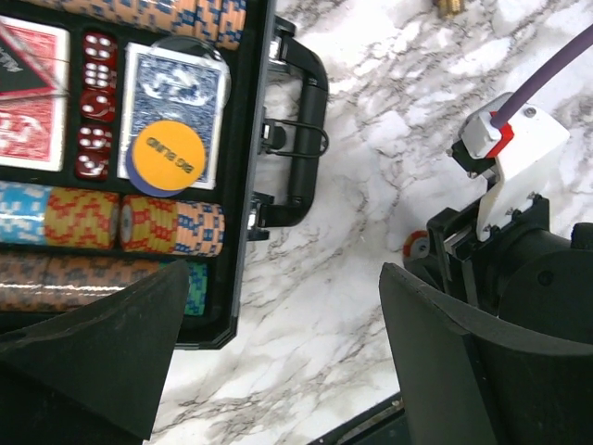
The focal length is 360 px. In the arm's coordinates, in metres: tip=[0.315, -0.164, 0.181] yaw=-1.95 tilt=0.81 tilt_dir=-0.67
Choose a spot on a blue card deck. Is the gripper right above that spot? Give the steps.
Blue card deck: at (176, 85)
Going straight down, the gripper lands at: (242, 237)
Error right in the picture ≈ -0.041 m
Error up in the picture ≈ 0.104 m
Picture right, in the arm's axes = (cos(yaw), sin(yaw)) = (cos(-1.95), sin(-1.95)) = (-0.370, -0.929)
Picture up, in the arm's axes = (-sin(yaw), cos(yaw)) = (0.929, -0.370)
Move = error right × picture right + error up × picture up = -0.041 × (-0.370, -0.929) + 0.104 × (0.929, -0.370) = (0.112, 0.000) m
Target = tip + move = (0.315, -0.164) + (0.112, 0.000) = (0.427, -0.164) m
Length of the move = √(0.112² + 0.000²) = 0.112 m
Lined up (within 0.02 m)? 0.112 ≥ 0.02, so no
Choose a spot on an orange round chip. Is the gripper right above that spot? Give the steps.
Orange round chip: at (165, 158)
Going straight down, the gripper lands at: (242, 237)
Error right in the picture ≈ -0.051 m
Error up in the picture ≈ 0.054 m
Picture right, in the arm's axes = (cos(yaw), sin(yaw)) = (cos(-1.95), sin(-1.95)) = (-0.370, -0.929)
Picture up, in the arm's axes = (-sin(yaw), cos(yaw)) = (0.929, -0.370)
Move = error right × picture right + error up × picture up = -0.051 × (-0.370, -0.929) + 0.054 × (0.929, -0.370) = (0.069, 0.027) m
Target = tip + move = (0.315, -0.164) + (0.069, 0.027) = (0.384, -0.137) m
Length of the move = √(0.069² + 0.027²) = 0.074 m
Lined up (within 0.02 m)? 0.074 ≥ 0.02, so no
